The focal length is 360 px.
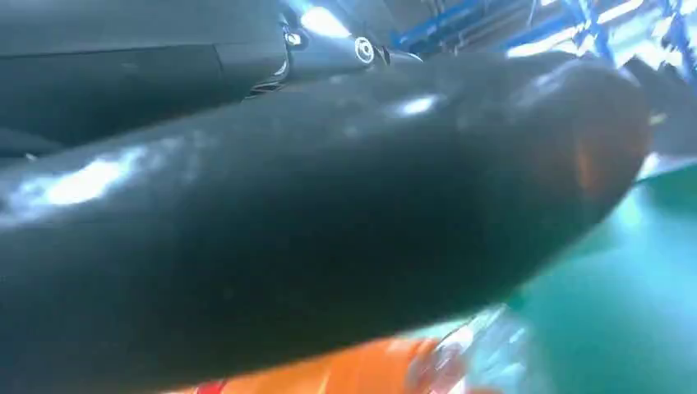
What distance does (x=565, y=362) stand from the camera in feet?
0.630
